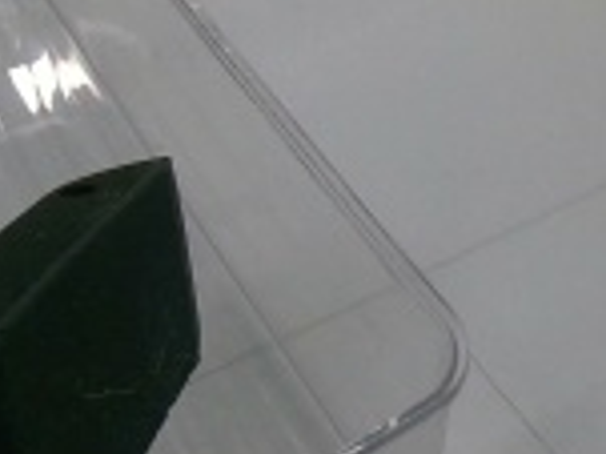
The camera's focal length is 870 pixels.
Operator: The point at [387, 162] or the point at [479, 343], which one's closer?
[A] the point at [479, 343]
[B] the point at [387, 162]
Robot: A
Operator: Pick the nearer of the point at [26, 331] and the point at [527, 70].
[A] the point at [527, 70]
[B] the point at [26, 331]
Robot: B
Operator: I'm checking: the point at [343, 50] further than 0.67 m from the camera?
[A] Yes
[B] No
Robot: B
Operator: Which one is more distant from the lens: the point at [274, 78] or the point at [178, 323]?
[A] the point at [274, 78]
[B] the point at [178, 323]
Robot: A
